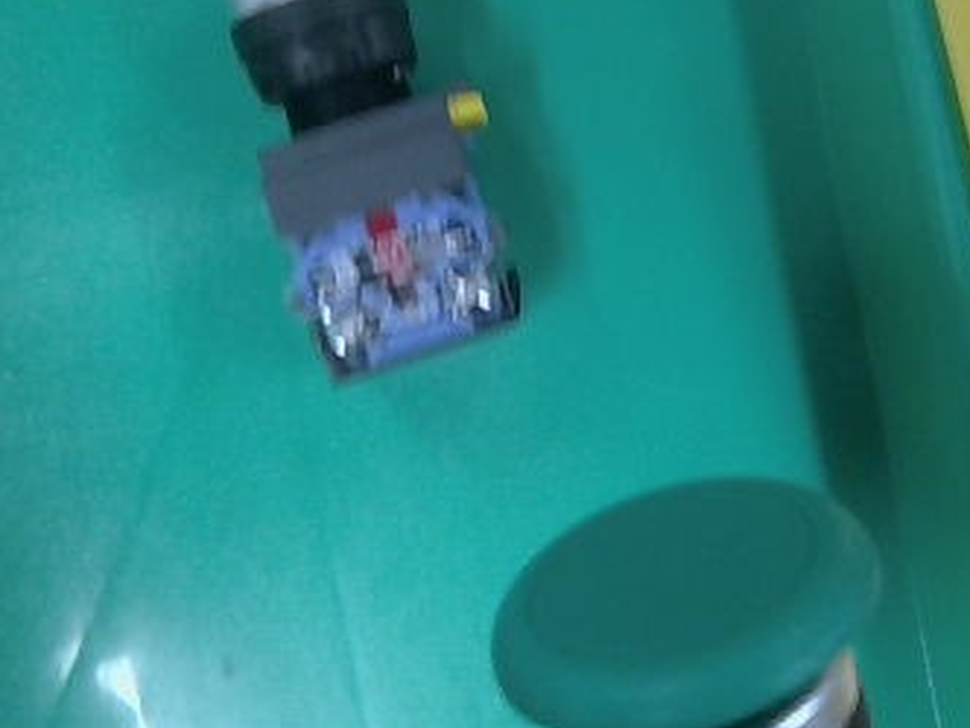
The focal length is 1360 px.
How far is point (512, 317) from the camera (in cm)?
22.7
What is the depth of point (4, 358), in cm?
24.6
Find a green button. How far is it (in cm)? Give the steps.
Location: (682, 612)
Opposite edges: (497, 674), (871, 549)
Size in the image = sqrt((871 - 497)^2 + (674 - 549)^2) = 394 px
Real size: about 4.1 cm
Distance = focal length * real size / size in the image = 1360 * 4.1 / 394 = 14.2 cm
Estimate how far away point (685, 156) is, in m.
0.252
